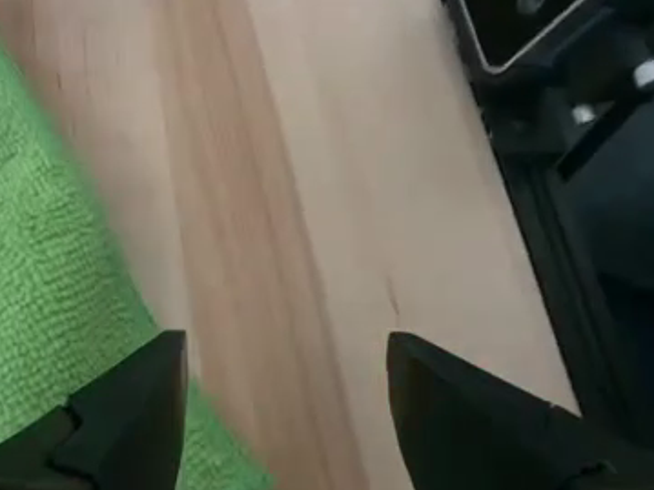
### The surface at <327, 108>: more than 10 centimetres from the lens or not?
yes

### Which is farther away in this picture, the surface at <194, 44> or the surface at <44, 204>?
the surface at <194, 44>

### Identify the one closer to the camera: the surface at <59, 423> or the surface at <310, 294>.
the surface at <59, 423>

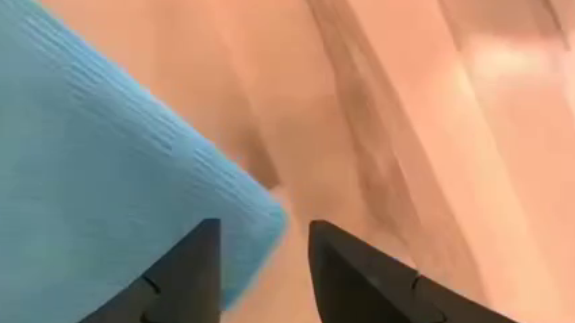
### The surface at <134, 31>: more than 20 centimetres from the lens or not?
no

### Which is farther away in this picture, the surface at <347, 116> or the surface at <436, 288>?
the surface at <347, 116>

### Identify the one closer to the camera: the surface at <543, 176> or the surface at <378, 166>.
the surface at <378, 166>

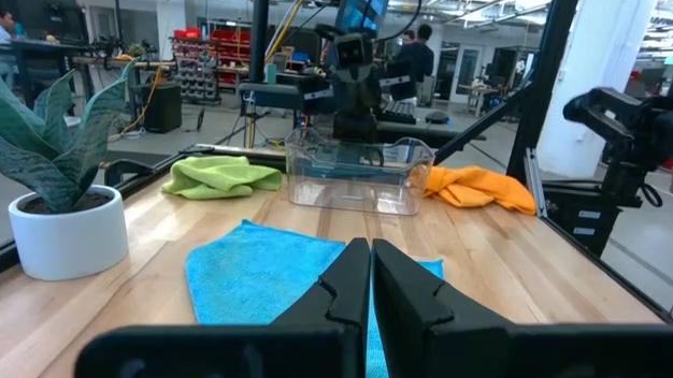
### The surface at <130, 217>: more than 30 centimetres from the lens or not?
yes

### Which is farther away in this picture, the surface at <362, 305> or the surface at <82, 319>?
the surface at <82, 319>

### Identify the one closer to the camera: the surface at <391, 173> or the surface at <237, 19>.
the surface at <391, 173>

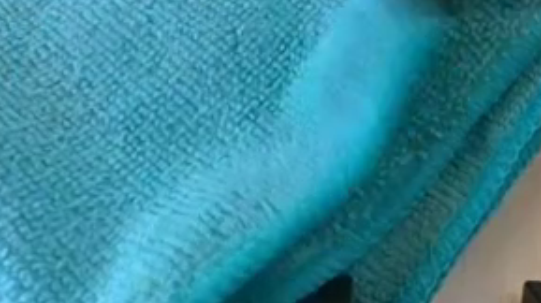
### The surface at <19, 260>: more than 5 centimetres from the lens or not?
yes

